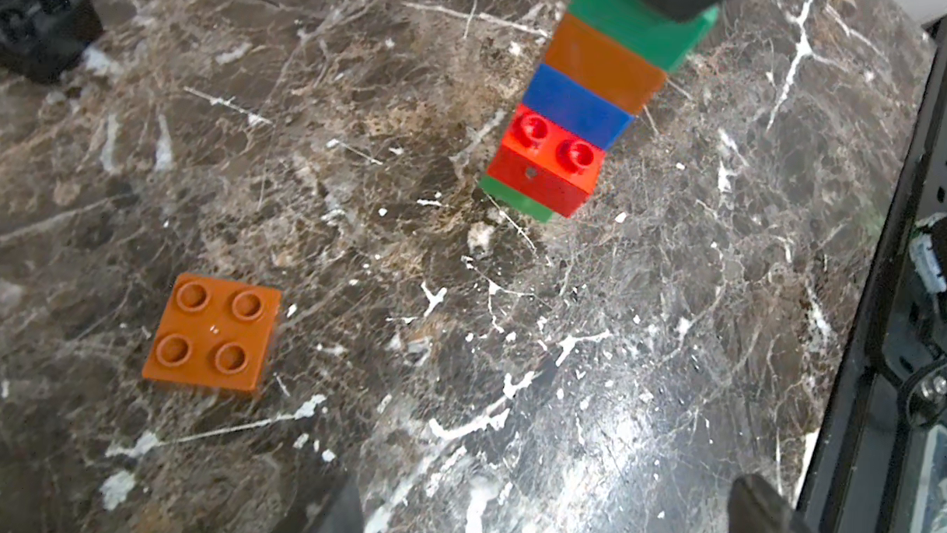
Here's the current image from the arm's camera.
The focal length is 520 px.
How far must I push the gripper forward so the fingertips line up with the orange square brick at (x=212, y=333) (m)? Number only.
0.071
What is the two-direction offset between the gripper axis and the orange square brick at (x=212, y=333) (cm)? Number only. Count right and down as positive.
[-10.5, 2.2]
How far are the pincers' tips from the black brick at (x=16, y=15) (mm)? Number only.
234
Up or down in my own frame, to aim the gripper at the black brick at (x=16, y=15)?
up
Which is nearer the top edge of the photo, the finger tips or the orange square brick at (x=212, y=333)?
the orange square brick at (x=212, y=333)
